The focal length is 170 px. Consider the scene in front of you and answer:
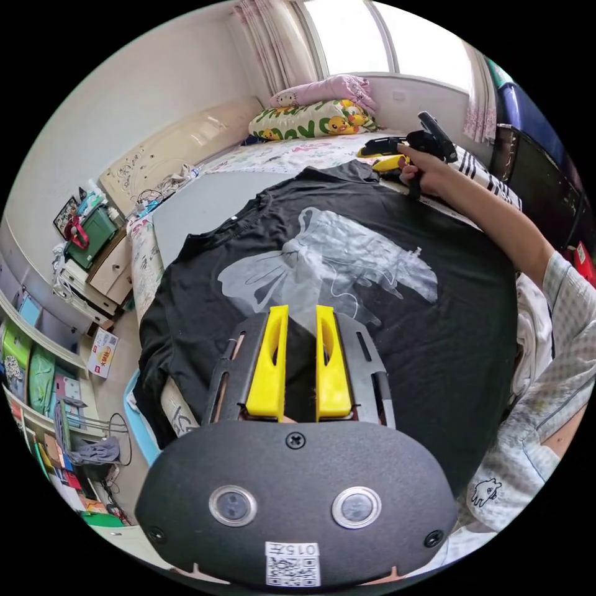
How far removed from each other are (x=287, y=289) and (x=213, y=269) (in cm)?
25.3

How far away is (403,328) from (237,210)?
28.50 inches

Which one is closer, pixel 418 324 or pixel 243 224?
pixel 418 324

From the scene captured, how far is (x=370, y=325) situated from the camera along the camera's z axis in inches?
11.71

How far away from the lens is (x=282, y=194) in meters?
0.60

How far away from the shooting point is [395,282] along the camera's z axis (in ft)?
1.07

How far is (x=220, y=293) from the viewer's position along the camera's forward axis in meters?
0.41

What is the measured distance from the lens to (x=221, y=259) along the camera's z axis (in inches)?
18.92

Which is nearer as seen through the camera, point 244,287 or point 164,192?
point 244,287

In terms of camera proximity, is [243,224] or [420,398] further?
[243,224]

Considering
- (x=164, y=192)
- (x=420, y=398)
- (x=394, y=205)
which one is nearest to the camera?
(x=420, y=398)

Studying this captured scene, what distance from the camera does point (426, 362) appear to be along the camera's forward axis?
23.9 centimetres

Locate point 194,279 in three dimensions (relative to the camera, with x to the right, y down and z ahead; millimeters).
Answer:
(-316, -75, 468)

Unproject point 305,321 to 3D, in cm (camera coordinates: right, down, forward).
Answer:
(1.1, 3.4, 32.7)

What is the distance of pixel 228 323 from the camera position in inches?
14.21

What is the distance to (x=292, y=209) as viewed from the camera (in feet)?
1.74

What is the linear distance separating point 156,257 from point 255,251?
0.68 meters

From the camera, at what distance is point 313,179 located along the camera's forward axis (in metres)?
0.63

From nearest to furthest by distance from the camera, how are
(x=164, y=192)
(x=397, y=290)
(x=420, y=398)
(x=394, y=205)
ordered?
(x=420, y=398) < (x=397, y=290) < (x=394, y=205) < (x=164, y=192)

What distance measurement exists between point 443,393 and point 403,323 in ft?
0.47

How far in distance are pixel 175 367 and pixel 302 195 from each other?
66.5 centimetres

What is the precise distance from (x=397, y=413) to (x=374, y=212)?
505 millimetres

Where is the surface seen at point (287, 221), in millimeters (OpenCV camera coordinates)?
(-36, -251, 498)
